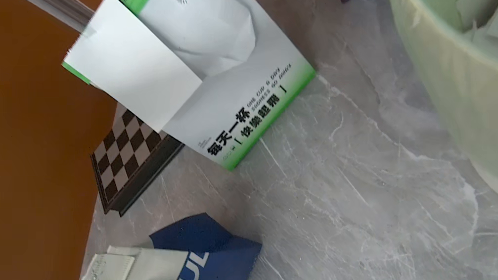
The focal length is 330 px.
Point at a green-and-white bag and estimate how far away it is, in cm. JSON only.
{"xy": [253, 96], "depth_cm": 47.4}
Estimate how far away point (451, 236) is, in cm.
36.6
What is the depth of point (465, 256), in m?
0.35
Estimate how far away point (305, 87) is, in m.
0.51
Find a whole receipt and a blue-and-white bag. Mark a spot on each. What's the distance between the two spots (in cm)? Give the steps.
Whole receipt: pixel (132, 63), depth ≈ 38.4 cm
Blue-and-white bag: pixel (201, 262), depth ≈ 34.6 cm
Offset in the image plane ≈ 22.3 cm
Depth offset = 38.4 − 34.6 = 3.8 cm
Straight-line distance = √(offset in the image plane² + depth offset²) = √(22.3² + 3.8²) = 22.6 cm
